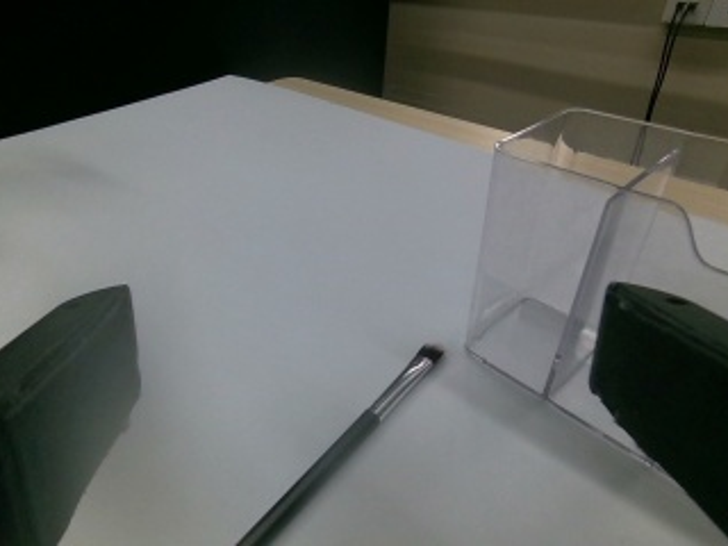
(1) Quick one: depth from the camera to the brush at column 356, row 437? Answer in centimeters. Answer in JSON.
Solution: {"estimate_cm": 19.2}
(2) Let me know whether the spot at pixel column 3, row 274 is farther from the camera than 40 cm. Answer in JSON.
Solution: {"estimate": false}
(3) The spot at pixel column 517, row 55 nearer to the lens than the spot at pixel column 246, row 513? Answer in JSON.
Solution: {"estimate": false}
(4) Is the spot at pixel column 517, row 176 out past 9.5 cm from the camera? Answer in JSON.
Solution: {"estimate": true}
